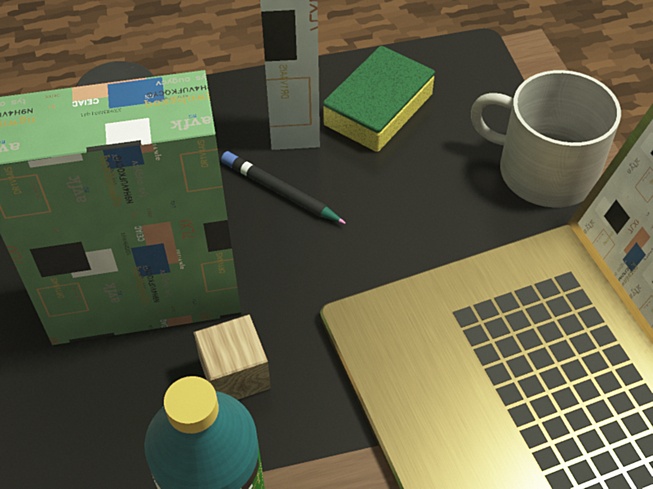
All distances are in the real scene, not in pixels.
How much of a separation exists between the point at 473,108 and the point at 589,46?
1.408 meters

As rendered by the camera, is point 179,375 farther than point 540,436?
Yes

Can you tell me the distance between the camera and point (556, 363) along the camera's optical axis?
740 millimetres

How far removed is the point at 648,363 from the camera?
0.739 meters

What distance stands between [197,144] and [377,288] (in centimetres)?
23.6

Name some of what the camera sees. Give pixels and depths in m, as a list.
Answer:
- box (117, 206): 0.646 m
- sponge (378, 98): 0.892 m

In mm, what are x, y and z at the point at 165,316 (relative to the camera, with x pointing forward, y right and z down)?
(763, -131, 59)

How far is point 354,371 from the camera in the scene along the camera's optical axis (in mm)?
737

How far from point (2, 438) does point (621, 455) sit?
1.530ft

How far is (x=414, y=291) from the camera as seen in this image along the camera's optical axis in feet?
2.566

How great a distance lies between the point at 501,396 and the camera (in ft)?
2.367

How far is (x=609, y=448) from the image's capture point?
696 millimetres

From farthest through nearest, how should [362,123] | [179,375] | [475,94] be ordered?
[475,94], [362,123], [179,375]

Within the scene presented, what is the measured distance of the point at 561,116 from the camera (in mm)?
880

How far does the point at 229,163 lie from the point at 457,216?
0.216m

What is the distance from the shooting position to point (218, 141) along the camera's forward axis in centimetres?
90.2

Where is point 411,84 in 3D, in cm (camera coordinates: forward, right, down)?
(90.3, 8.2, -15.4)

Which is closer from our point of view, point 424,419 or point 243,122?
point 424,419
